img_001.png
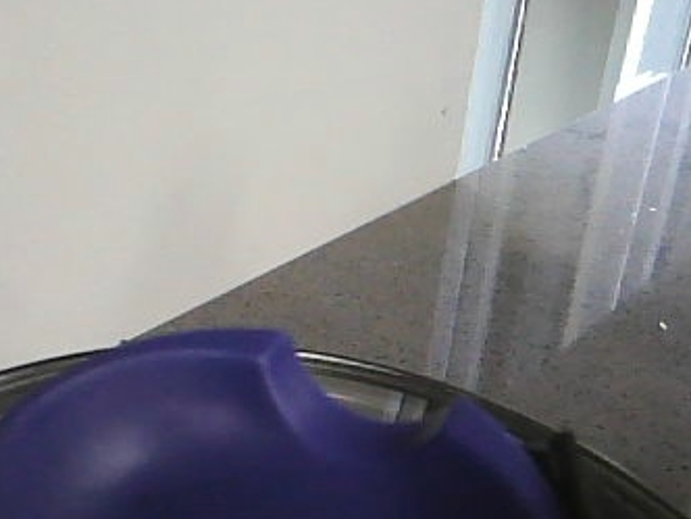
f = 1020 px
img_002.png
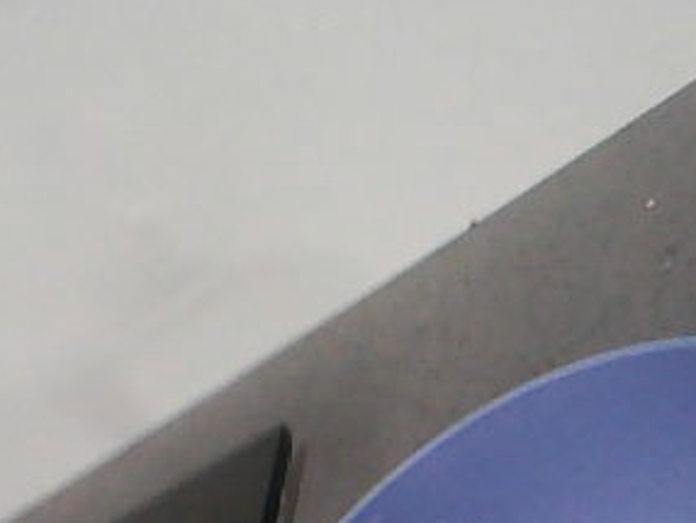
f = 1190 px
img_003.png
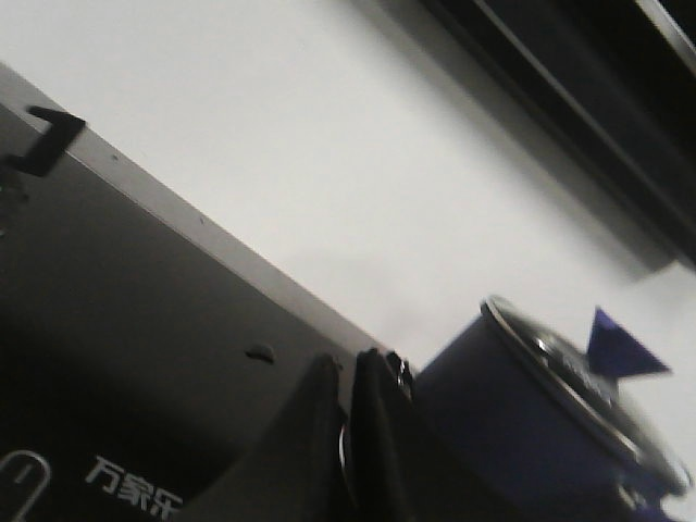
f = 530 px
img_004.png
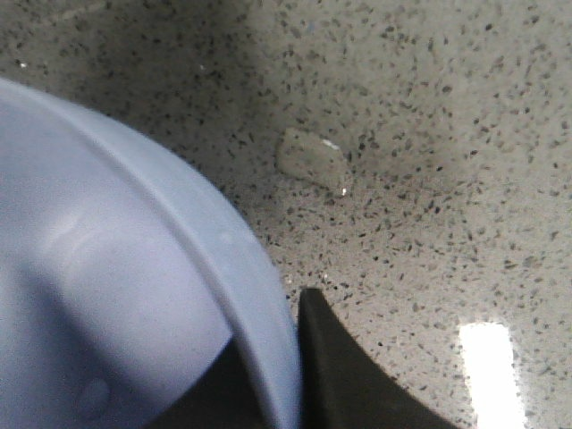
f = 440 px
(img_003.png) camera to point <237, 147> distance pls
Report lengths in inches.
21.8 inches
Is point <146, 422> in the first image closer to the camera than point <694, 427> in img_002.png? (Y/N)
Y
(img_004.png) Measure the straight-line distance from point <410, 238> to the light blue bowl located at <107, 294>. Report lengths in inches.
4.5 inches
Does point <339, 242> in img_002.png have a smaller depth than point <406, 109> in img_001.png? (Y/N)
Y
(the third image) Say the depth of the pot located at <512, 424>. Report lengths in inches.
11.9 inches
